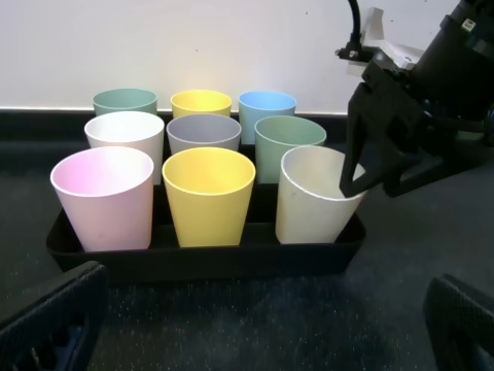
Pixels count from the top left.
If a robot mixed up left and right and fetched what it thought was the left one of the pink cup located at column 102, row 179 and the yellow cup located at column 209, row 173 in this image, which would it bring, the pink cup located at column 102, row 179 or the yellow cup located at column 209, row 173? the yellow cup
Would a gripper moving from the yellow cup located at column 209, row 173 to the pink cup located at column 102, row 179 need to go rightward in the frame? no
